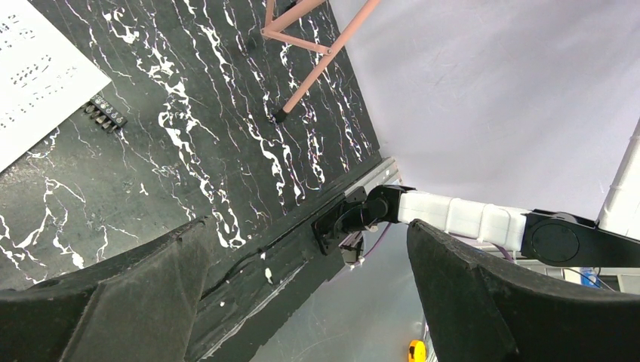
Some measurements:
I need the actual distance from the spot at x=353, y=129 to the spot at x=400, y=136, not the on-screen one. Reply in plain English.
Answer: The real-world distance between the spot at x=353, y=129 and the spot at x=400, y=136 is approximately 5.9 inches.
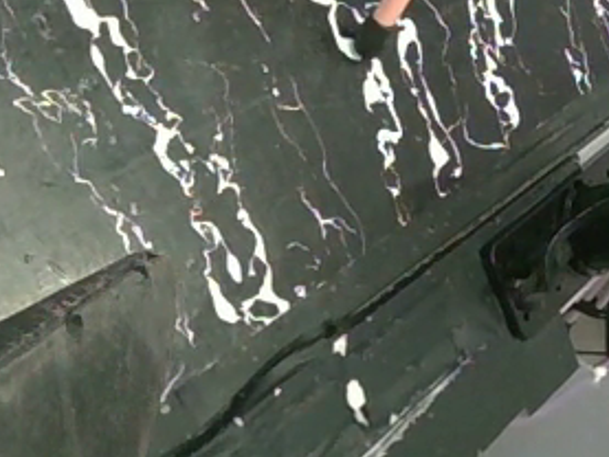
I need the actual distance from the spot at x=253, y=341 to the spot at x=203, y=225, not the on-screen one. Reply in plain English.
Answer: The real-world distance between the spot at x=253, y=341 and the spot at x=203, y=225 is approximately 2.6 inches.
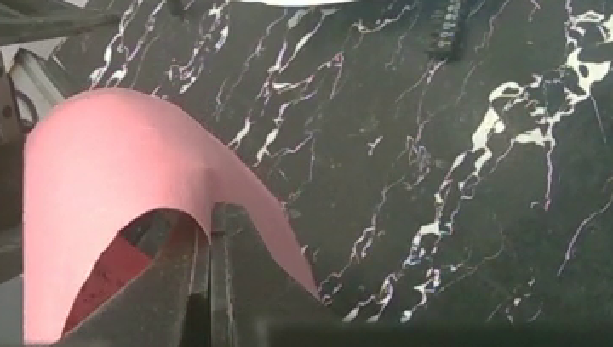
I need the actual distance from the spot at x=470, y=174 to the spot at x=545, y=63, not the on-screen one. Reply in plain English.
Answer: The real-world distance between the spot at x=470, y=174 and the spot at x=545, y=63 is approximately 3.3 inches.
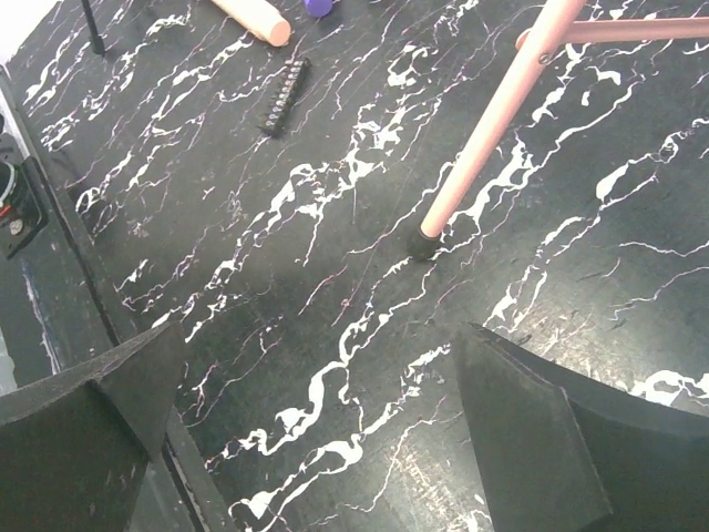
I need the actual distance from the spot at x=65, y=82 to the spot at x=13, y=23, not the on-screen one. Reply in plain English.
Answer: The real-world distance between the spot at x=65, y=82 and the spot at x=13, y=23 is approximately 9.4 inches.
